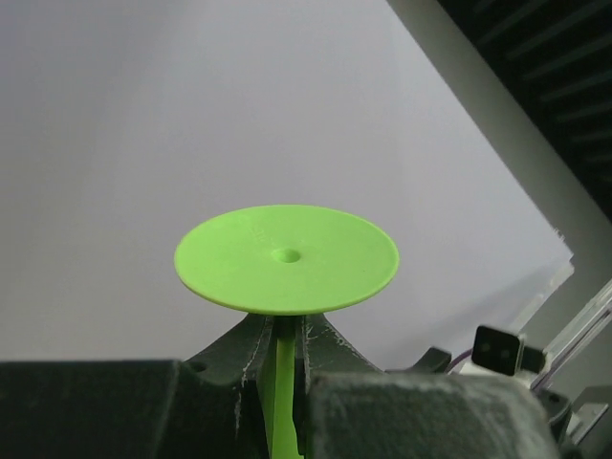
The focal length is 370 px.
(1) Find the distance between the spot at pixel (230,228) and the camera.
[a] 3.6 centimetres
[b] 6.9 centimetres
[c] 13.1 centimetres
[d] 25.0 centimetres
Solution: c
(2) Which of the spot at pixel (481,80) and the spot at pixel (77,28) is at the front, depth-wise?
[a] the spot at pixel (481,80)
[b] the spot at pixel (77,28)
Solution: b
(3) Quick check: how far is the spot at pixel (77,28) from the spot at pixel (138,236)?
[a] 32.4 centimetres
[b] 11.7 centimetres
[c] 19.5 centimetres
Solution: a
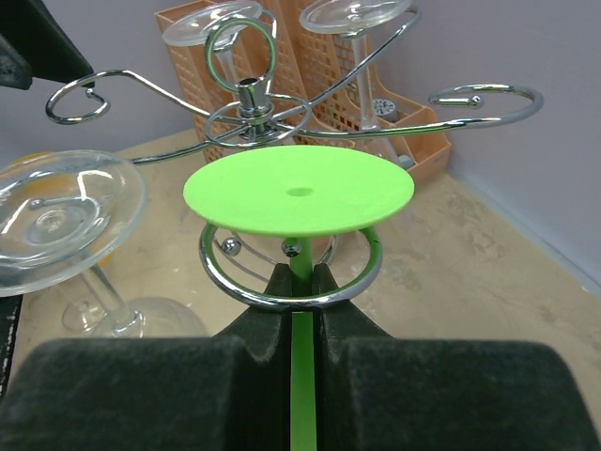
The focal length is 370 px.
(4) Find the distance between the spot at pixel (235,305) and the camera.
[a] 12.3 centimetres
[b] 24.6 centimetres
[c] 99.7 centimetres
[d] 49.6 centimetres
Solution: d
(5) Which of the spot at pixel (108,296) and the spot at pixel (575,23) is at the front, depth-wise?
[a] the spot at pixel (108,296)
[b] the spot at pixel (575,23)
Solution: b
(6) Quick check: how far is the spot at pixel (331,270) from the spot at pixel (235,305)?
[a] 14.2 centimetres
[b] 23.1 centimetres
Solution: a
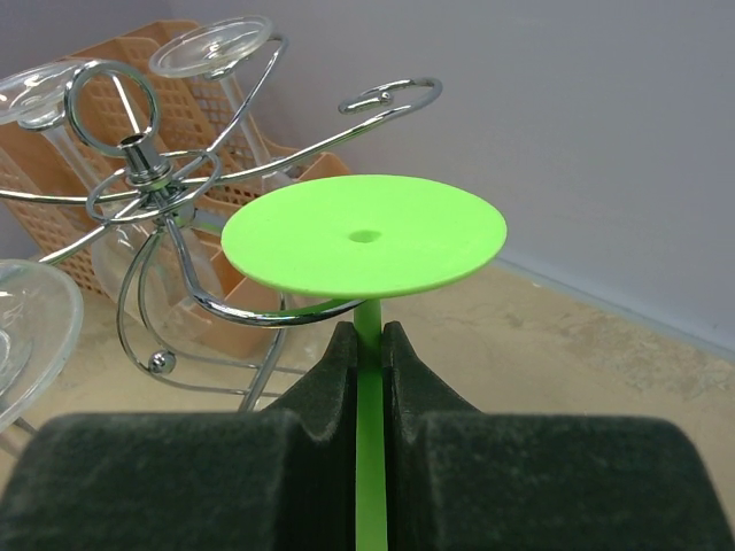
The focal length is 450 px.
(7) Find the distance between the spot at pixel (432,178) and the camera.
[a] 62.1 centimetres
[b] 123.8 centimetres
Solution: a
(8) Quick check: how far is the spot at pixel (151,210) from the spot at pixel (246,281)?
[a] 16.4 centimetres
[b] 31.2 centimetres
Solution: b
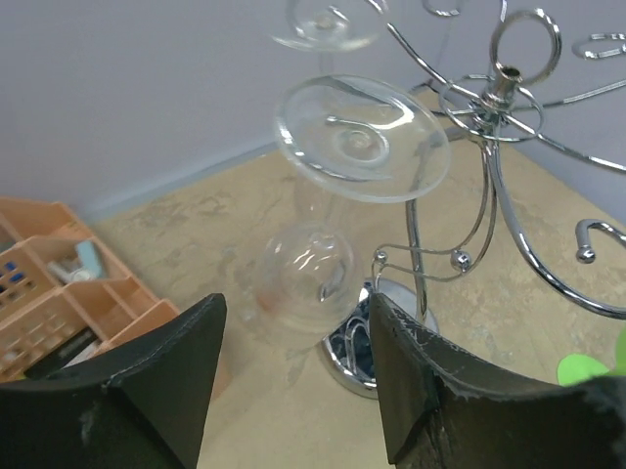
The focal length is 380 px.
(9) Find the distance between the spot at pixel (536,429) and the camera.
[a] 39.3 centimetres
[b] 4.4 centimetres
[c] 19.0 centimetres
[d] 9.2 centimetres
Solution: b
(10) Quick check: how far is the spot at pixel (296,356) from the spot at pixel (200,355)?
[a] 69.4 centimetres
[b] 8.2 centimetres
[c] 34.1 centimetres
[d] 16.8 centimetres
Solution: c
